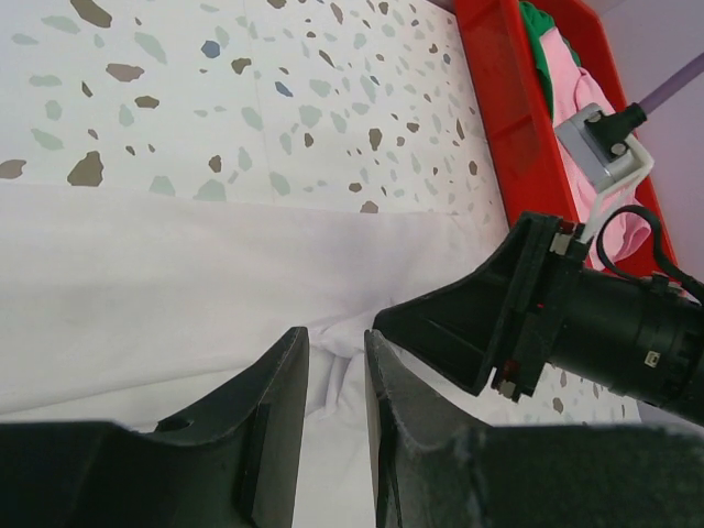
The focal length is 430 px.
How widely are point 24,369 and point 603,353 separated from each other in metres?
0.27

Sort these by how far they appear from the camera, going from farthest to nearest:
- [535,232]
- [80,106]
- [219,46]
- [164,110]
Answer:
[219,46], [164,110], [80,106], [535,232]

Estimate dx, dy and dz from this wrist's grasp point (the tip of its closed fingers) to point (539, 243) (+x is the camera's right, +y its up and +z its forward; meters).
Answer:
(0.094, 0.036, 0.056)

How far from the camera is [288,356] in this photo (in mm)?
114

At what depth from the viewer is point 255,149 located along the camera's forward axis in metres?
0.30

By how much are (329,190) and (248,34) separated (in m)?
0.13

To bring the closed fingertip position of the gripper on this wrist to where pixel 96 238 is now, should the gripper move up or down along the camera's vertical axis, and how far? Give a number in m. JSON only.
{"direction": "up", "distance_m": 0.040}

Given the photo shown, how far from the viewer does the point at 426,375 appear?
1.130ft

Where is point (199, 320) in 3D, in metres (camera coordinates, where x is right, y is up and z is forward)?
(-0.091, -0.030, 0.245)

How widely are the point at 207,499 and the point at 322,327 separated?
0.798ft

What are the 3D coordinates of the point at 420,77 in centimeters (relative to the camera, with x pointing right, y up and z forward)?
(6.4, 19.9, 44.7)

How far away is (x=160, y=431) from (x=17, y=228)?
19.3 centimetres

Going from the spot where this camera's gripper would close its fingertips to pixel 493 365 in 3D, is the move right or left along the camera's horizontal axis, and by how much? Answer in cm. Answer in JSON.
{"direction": "right", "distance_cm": 7.9}

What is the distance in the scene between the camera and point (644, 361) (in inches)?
7.74

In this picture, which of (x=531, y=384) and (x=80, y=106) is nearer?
(x=531, y=384)

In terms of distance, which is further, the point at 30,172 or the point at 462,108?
the point at 462,108

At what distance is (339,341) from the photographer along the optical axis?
30.1cm

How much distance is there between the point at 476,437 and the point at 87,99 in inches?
11.04

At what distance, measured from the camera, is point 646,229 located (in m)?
0.58

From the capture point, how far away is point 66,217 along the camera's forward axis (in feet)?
0.71

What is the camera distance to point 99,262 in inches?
8.70

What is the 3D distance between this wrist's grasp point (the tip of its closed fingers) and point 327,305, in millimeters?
155

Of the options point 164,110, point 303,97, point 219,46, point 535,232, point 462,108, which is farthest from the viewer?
point 462,108

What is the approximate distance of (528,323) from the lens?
217mm

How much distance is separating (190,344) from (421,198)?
245mm

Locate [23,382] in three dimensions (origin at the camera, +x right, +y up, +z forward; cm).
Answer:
(-15.1, -5.1, 19.0)
